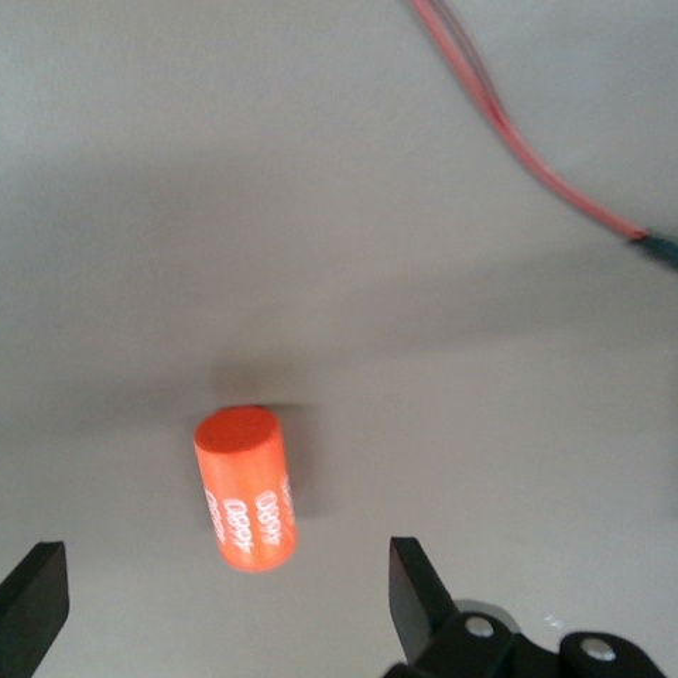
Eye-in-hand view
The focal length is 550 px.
To fit around the orange cylinder, the fingers should spread 4.6cm.
At its longest, the orange cylinder measures roughly 9.2cm.
The image puts the orange cylinder at a depth of 28.0cm.
